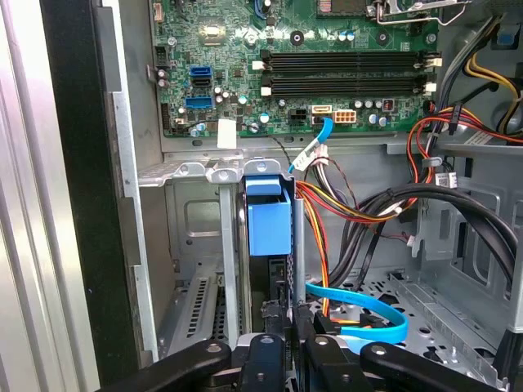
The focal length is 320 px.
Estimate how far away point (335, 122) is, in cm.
28.7
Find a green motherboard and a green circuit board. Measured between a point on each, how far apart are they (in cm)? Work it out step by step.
Green motherboard: at (216, 38), depth: about 27.6 cm
Green circuit board: at (184, 42), depth: about 27.5 cm
Offset across the image: about 2.8 cm
Depth offset = 27.6 - 27.5 = 0.1 cm
Straight-line distance = sqrt(offset across the image^2 + depth offset^2) = sqrt(2.8^2 + 0.1^2) = 2.8 cm
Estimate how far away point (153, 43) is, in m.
0.272
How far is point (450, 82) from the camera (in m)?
0.286
